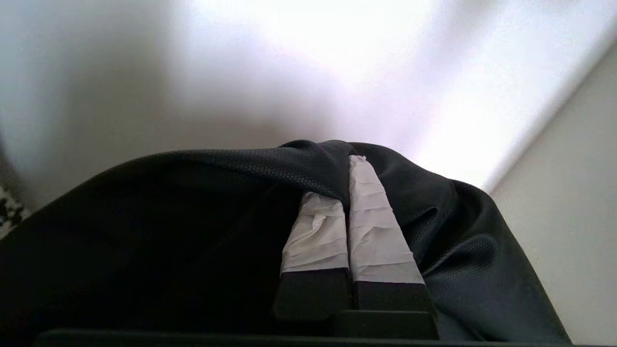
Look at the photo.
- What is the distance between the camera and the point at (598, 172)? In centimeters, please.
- 40.4 centimeters
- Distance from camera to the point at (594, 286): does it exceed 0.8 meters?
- no
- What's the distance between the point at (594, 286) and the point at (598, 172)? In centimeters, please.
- 15.5 centimeters
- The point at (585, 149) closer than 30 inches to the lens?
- yes
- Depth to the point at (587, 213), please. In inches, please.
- 16.7 inches
